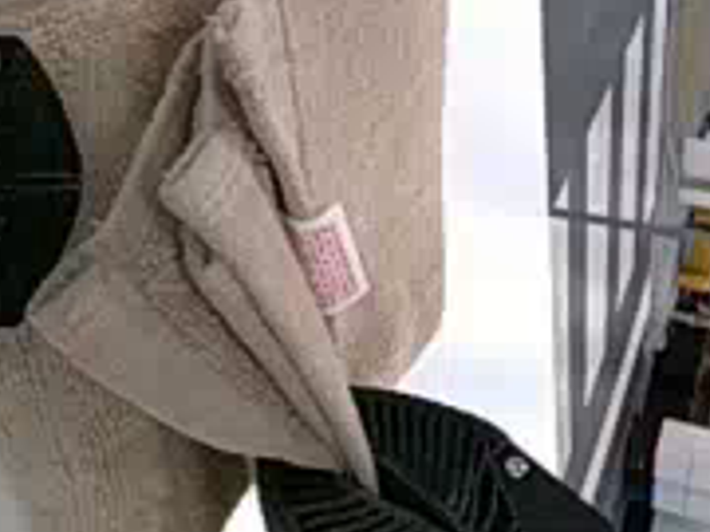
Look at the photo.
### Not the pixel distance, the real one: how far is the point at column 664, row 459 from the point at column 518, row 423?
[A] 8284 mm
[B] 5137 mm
[A] 8284 mm

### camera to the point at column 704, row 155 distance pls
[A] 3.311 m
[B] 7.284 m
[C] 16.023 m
[B] 7.284 m

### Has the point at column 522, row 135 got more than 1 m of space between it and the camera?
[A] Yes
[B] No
[B] No

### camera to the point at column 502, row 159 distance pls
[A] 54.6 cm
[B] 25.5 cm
[A] 54.6 cm

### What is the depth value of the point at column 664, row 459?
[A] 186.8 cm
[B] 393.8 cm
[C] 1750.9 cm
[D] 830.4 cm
[D] 830.4 cm

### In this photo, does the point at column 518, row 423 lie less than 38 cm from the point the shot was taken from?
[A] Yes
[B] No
[B] No

